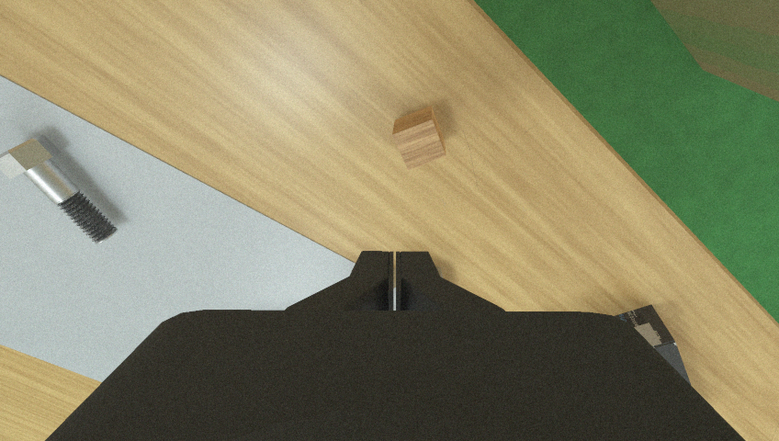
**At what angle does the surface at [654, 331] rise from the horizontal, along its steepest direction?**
~90 deg

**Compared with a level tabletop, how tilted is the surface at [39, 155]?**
~60 deg

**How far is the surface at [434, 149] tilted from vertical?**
~90 deg

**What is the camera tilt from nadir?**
~34 deg

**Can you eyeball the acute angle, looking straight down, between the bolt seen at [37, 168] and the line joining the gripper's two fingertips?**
~67 deg

